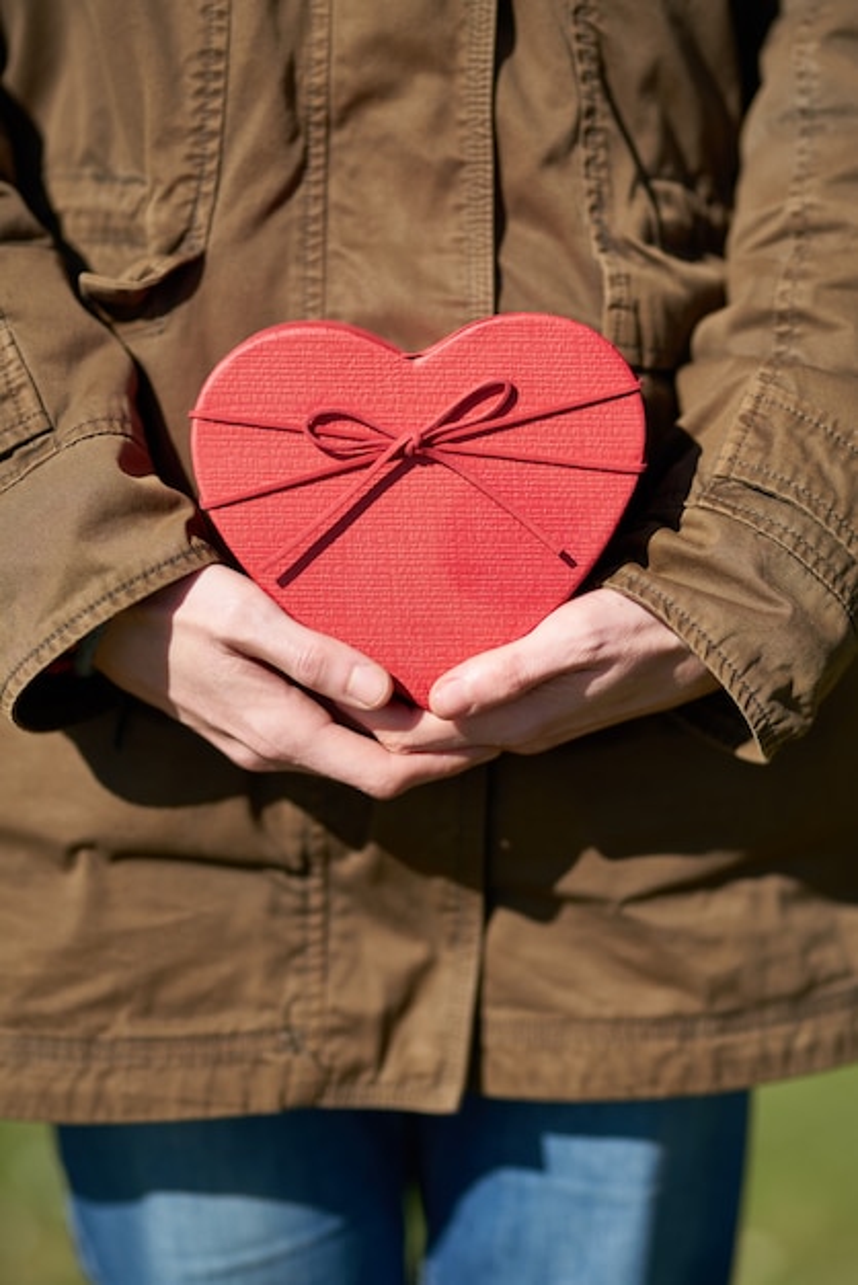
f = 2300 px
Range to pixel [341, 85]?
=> The estimated depth of pixel [341, 85] from the camera is 88.9 centimetres.
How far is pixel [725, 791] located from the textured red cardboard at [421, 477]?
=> The straight-line distance between pixel [725, 791] and the textured red cardboard at [421, 477] is 18.7 centimetres.
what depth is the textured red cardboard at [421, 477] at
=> The depth of the textured red cardboard at [421, 477] is 86.5 centimetres.
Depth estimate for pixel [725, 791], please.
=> The camera sees pixel [725, 791] at a depth of 93.4 centimetres.
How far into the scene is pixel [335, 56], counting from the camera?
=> The estimated depth of pixel [335, 56] from the camera is 88.6 centimetres.
